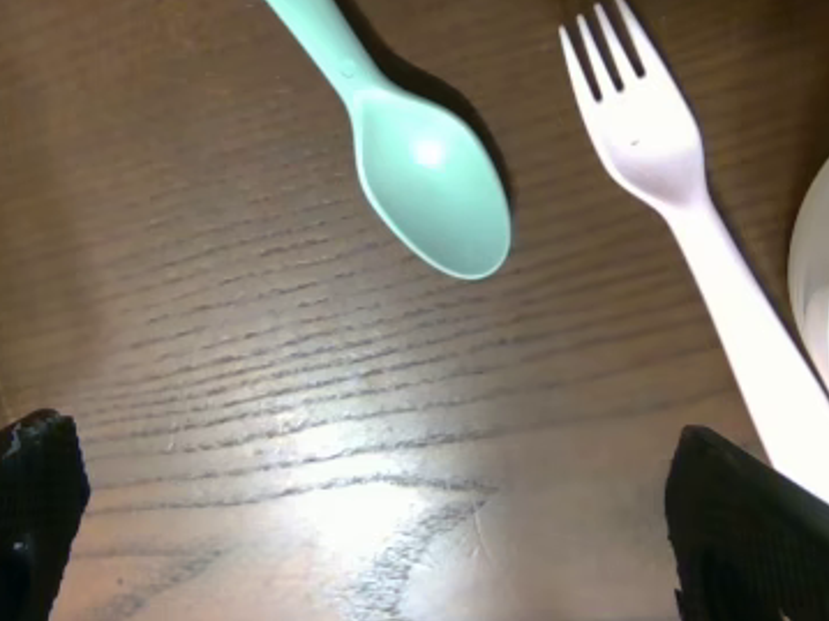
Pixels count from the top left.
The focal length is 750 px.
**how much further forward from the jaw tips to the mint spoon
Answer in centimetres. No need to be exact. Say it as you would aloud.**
Eleven centimetres

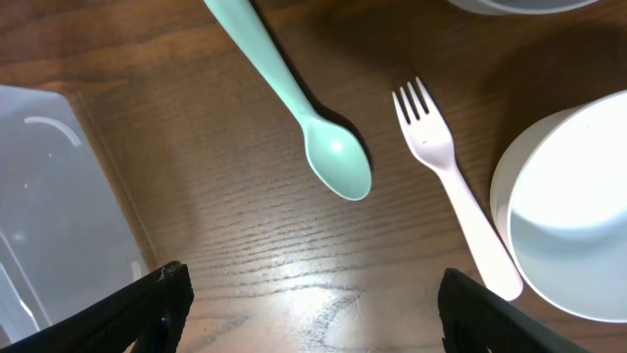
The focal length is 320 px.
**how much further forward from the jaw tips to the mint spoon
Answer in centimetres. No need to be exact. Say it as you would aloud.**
Eleven centimetres

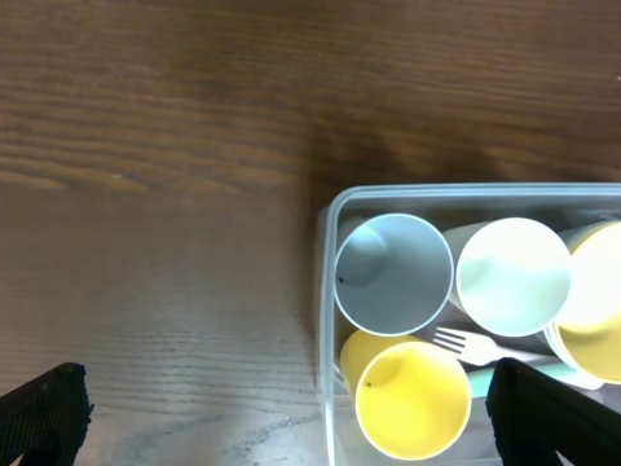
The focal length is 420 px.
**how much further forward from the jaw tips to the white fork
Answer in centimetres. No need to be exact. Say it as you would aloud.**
Twenty-one centimetres

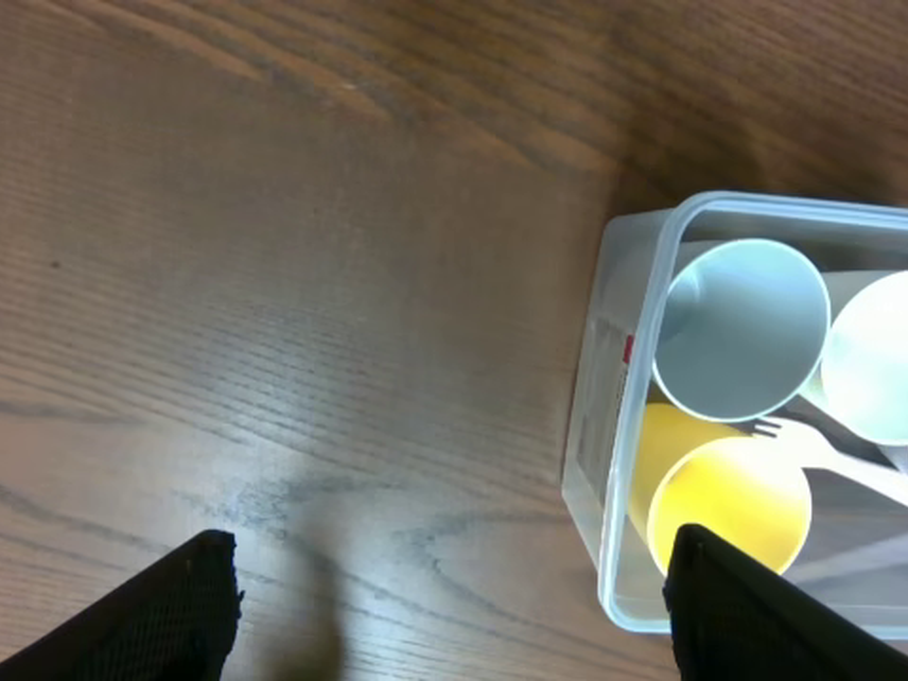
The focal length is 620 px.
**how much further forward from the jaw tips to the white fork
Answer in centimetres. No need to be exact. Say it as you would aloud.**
Twenty-three centimetres

